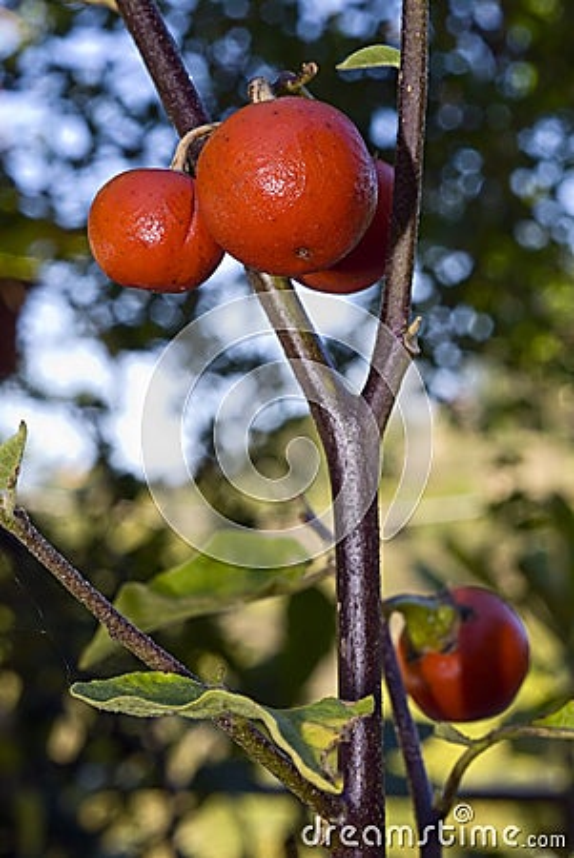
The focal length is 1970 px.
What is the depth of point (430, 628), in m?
0.651
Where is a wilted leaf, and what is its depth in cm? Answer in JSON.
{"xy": [216, 702], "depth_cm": 44.2}
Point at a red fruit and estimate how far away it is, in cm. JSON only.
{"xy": [287, 185], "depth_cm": 47.8}
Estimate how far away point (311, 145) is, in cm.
47.5
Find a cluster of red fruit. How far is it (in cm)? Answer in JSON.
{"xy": [252, 206], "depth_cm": 47.7}
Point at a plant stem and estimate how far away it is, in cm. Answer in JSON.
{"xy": [351, 546], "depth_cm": 47.5}
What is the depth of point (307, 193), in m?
0.478
